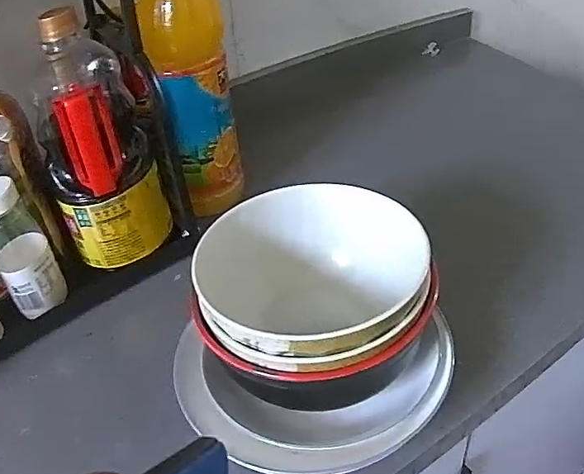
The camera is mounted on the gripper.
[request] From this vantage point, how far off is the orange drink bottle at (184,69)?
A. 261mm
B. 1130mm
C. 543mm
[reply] C
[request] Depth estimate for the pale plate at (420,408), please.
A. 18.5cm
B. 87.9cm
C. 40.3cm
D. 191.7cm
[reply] C
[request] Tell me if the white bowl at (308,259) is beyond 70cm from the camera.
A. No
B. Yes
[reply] A
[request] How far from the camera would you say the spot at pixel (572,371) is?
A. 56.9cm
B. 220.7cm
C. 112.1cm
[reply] A
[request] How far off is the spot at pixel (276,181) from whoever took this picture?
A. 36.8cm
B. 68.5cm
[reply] B
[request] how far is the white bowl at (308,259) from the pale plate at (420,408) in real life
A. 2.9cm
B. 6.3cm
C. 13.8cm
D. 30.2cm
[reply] C
